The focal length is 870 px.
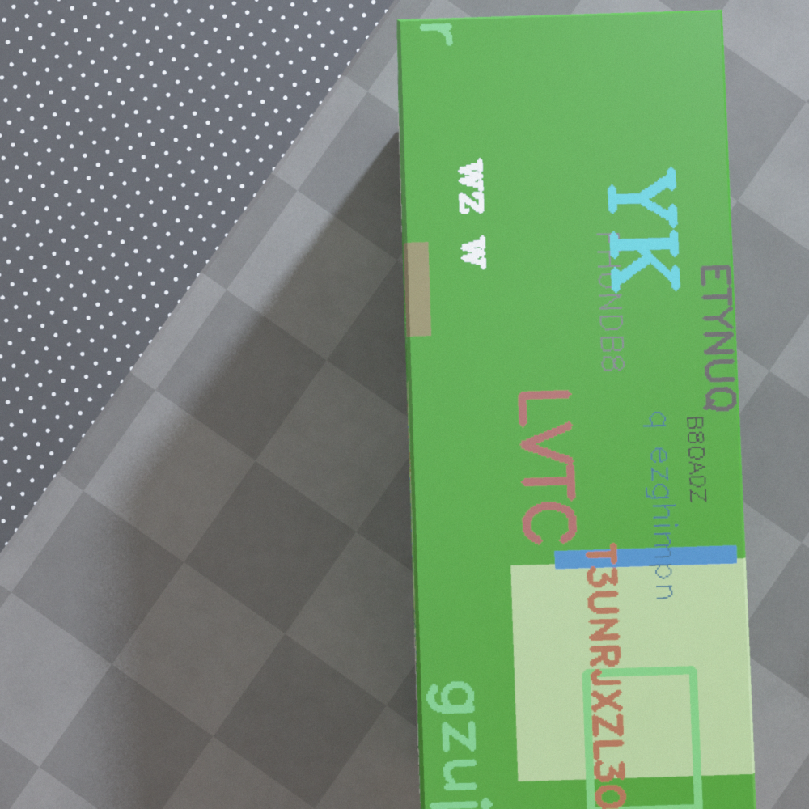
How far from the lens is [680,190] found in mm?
190

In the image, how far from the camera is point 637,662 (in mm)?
186

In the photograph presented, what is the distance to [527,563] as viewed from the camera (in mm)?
187

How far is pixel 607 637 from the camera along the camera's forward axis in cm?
18.7

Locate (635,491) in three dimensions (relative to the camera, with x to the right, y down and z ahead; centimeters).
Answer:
(5.0, 1.9, 18.8)

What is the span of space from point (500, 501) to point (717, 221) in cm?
7.7

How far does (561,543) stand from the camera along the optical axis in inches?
7.37

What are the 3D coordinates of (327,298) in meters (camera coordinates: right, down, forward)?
(-0.023, -0.031, 0.259)

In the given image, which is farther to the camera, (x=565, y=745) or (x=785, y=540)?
(x=785, y=540)

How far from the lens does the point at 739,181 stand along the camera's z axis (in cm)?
26.0

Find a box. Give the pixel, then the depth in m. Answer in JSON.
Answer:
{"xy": [573, 413], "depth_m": 0.188}

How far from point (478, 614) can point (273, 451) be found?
94mm

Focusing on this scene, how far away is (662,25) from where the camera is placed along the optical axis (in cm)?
19.1

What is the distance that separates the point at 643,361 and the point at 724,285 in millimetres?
24

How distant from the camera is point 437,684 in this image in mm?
186

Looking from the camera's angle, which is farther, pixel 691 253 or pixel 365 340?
pixel 365 340

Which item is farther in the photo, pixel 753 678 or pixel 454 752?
pixel 753 678

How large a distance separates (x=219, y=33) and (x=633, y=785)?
86.9cm
